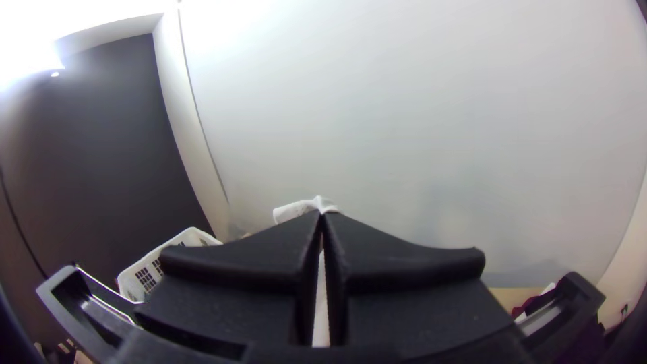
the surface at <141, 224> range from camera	1216 mm
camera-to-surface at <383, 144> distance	597 mm
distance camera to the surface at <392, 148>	587 mm
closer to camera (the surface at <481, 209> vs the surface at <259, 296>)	the surface at <259, 296>
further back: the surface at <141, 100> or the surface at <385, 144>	the surface at <141, 100>
